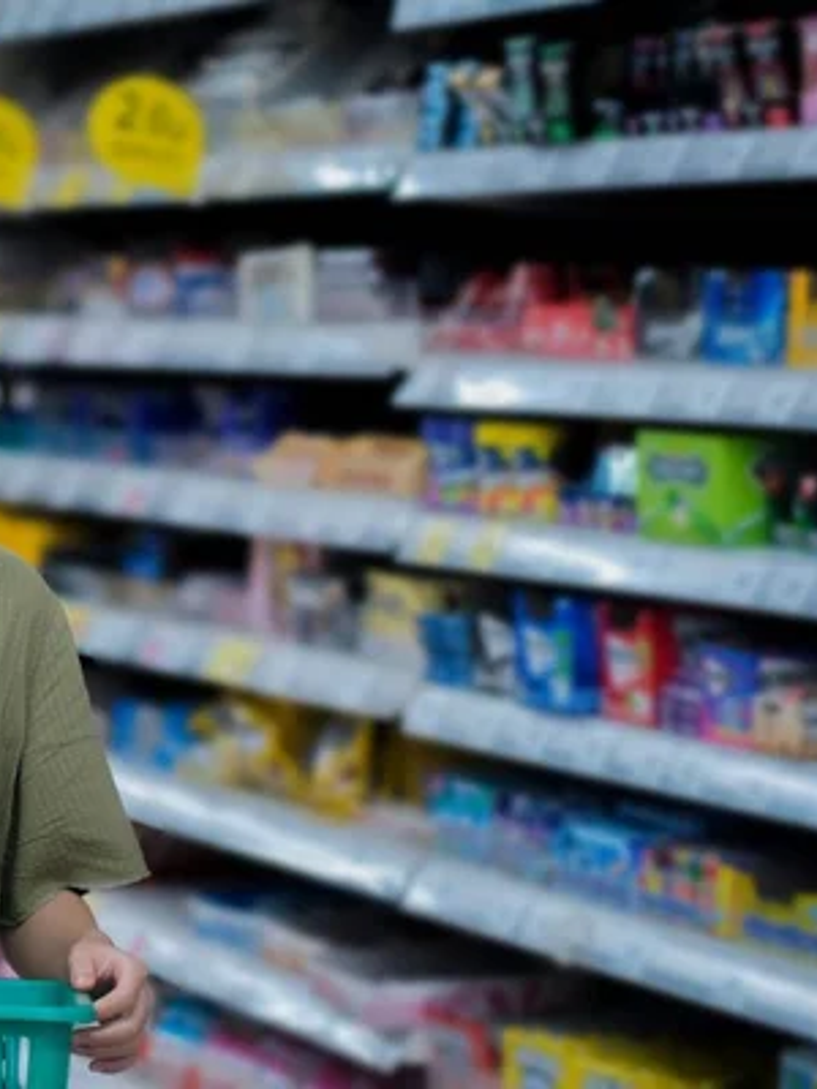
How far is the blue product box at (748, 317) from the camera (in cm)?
305.3
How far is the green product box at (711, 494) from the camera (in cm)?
307.8
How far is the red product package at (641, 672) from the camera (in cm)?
323.6
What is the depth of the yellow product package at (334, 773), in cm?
395.3
